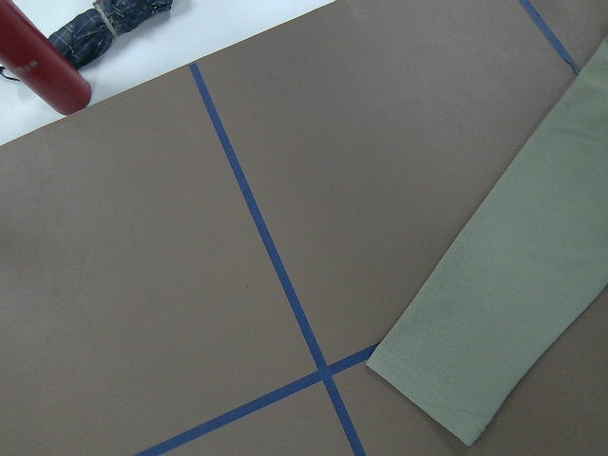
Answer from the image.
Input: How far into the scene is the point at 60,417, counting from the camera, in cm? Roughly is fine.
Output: 45cm
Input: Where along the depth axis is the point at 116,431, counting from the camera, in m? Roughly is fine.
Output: 0.44m
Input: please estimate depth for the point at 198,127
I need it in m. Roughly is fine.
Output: 0.52m
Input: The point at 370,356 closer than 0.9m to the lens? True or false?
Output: True
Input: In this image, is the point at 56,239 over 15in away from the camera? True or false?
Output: True
